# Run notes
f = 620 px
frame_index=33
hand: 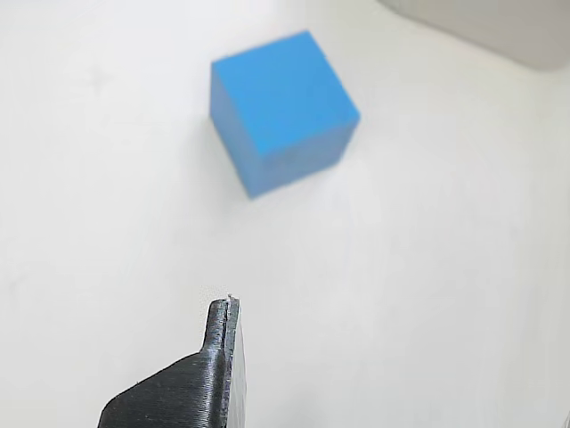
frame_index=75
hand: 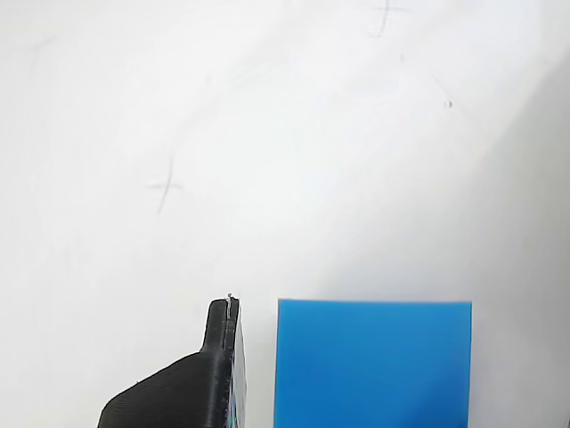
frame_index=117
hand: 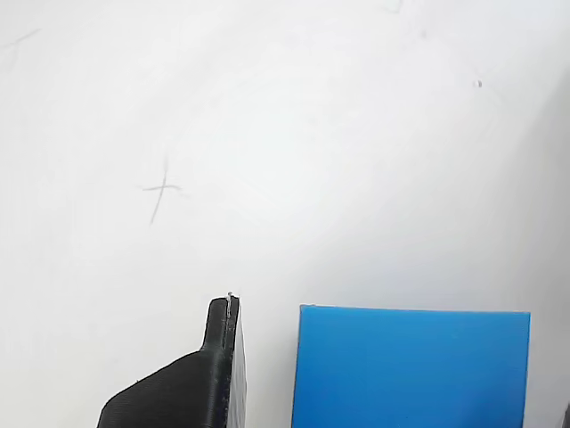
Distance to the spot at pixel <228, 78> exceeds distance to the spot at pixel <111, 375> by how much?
Approximately 2.3cm.
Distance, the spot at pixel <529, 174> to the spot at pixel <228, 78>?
Approximately 9.0cm.
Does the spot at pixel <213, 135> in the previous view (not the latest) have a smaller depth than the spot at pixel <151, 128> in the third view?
No.
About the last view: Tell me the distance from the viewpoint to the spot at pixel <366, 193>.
Approximately 16.1cm.
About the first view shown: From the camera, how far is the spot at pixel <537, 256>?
Approximately 28.0cm.
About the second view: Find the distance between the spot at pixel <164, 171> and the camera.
Approximately 20.4cm.
